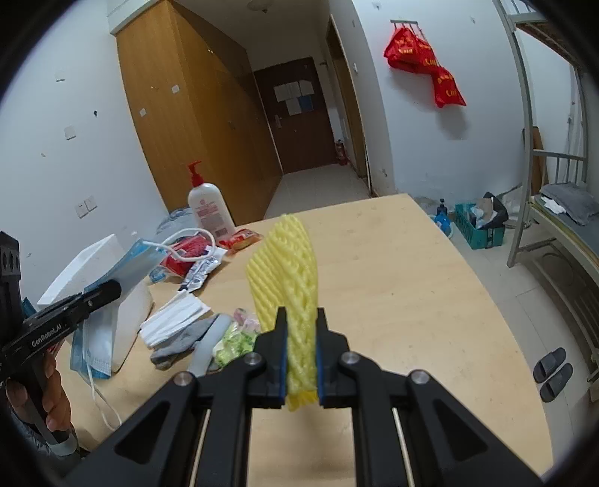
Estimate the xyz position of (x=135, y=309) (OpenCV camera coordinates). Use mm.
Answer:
(-298, 98, 327)

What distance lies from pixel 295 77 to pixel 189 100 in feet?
8.878

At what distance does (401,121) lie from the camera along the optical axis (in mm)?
1209

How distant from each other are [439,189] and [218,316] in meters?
1.724

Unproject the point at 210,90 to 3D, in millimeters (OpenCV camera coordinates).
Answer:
(-812, -1481, 1564)

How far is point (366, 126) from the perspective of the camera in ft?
5.894

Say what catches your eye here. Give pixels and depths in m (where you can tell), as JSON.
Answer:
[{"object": "green packet", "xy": [236, 339], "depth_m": 0.236}, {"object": "yellow foam net", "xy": [288, 270]}, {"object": "grey sock", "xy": [179, 343], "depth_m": 0.273}]

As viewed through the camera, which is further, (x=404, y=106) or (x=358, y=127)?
(x=358, y=127)

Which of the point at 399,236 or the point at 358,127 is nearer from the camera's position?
the point at 399,236

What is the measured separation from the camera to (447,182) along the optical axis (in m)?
1.400

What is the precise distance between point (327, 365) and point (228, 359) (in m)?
0.183

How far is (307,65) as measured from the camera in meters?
2.905

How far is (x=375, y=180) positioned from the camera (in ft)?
6.730

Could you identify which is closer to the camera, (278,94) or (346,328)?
(346,328)

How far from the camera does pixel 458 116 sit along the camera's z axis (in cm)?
110.2

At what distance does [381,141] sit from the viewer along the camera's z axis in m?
1.494

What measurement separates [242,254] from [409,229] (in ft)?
1.060

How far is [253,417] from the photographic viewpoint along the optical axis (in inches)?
7.14
